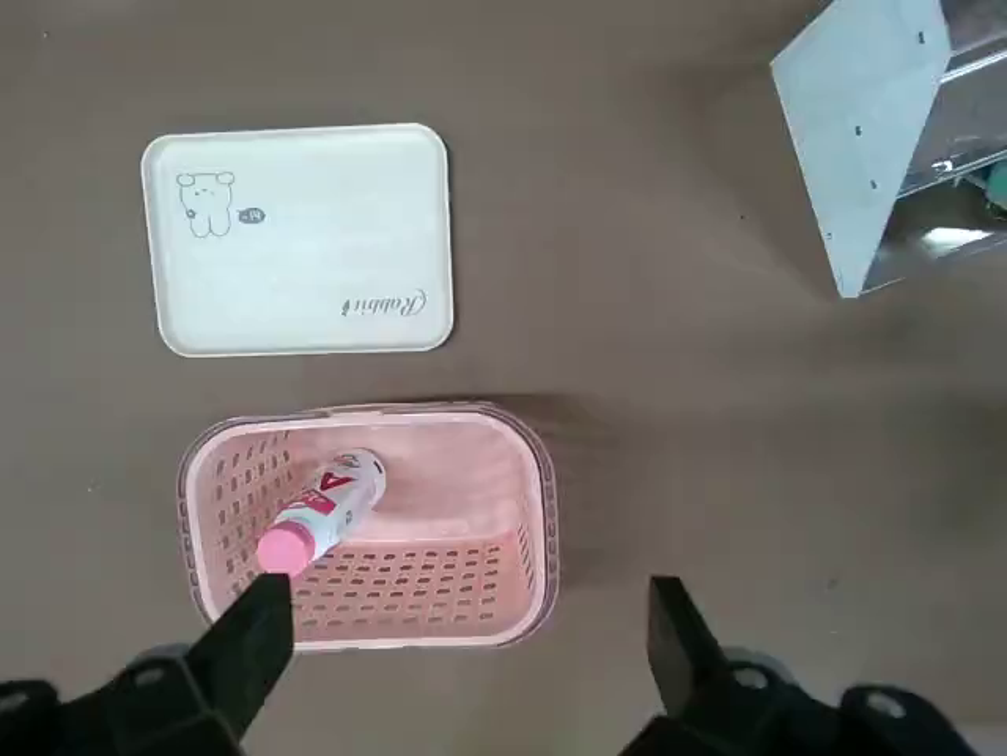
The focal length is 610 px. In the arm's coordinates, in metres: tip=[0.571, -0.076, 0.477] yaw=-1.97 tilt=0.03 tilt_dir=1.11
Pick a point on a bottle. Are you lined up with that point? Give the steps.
Bottle: at (323, 511)
Going straight down, the gripper lands at: (518, 377)
Gap right in the image ≈ -0.155 m
Gap up in the image ≈ -0.093 m
Image right, in the arm's axes = (cos(yaw), sin(yaw)) = (cos(-1.97), sin(-1.97)) = (-0.389, -0.921)
Image up, in the arm's axes = (-sin(yaw), cos(yaw)) = (0.921, -0.389)
Move = gap right × image right + gap up × image up = -0.155 × (-0.389, -0.921) + (-0.093) × (0.921, -0.389) = (-0.025, 0.179) m
Goal = tip + move = (0.571, -0.076) + (-0.025, 0.179) = (0.546, 0.103) m
Length of the move = √((-0.025)² + 0.179²) = 0.181 m
Lined up (within 0.02 m)? 0.181 ≥ 0.02, so no
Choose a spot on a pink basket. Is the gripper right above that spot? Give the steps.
Pink basket: at (538, 522)
Going straight down, the gripper lands at: (518, 377)
Gap right in the image ≈ 0.019 m
Gap up in the image ≈ -0.092 m
Image right, in the arm's axes = (cos(yaw), sin(yaw)) = (cos(-1.97), sin(-1.97)) = (-0.389, -0.921)
Image up, in the arm's axes = (-sin(yaw), cos(yaw)) = (0.921, -0.389)
Move = gap right × image right + gap up × image up = 0.019 × (-0.389, -0.921) + (-0.092) × (0.921, -0.389) = (-0.092, 0.018) m
Goal = tip + move = (0.571, -0.076) + (-0.092, 0.018) = (0.479, -0.058) m
Length of the move = √((-0.092)² + 0.018²) = 0.094 m
Lined up (within 0.02 m)? 0.094 ≥ 0.02, so no
